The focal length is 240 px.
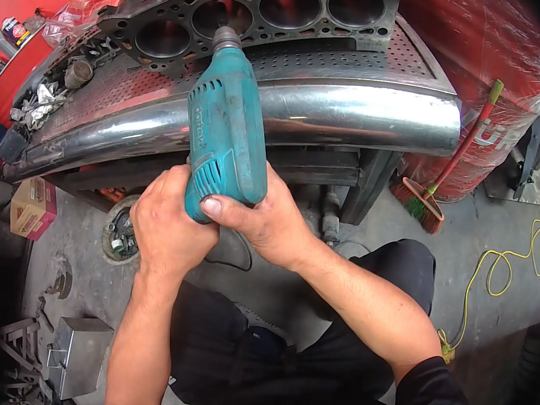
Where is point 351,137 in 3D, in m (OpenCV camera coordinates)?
(0.107, -0.084, 0.294)

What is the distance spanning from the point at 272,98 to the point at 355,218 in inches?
23.51

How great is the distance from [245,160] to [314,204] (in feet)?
2.384

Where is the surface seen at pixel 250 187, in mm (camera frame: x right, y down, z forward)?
(-15, -11, 189)

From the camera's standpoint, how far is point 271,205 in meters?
0.226

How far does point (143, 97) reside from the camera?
1.009ft

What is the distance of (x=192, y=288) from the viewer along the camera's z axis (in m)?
0.560

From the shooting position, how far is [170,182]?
214 millimetres

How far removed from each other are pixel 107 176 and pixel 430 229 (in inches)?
47.48

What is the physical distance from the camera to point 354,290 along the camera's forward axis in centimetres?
23.6

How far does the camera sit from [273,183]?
0.762 feet

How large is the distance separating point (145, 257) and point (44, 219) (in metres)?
1.526

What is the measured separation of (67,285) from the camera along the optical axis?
0.874 m

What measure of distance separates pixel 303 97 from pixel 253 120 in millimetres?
104

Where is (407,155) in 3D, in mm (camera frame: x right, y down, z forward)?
(478, -166, 727)

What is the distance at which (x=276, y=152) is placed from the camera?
1.676 feet

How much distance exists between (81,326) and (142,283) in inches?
32.81

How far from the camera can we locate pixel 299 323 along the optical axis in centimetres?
72.7
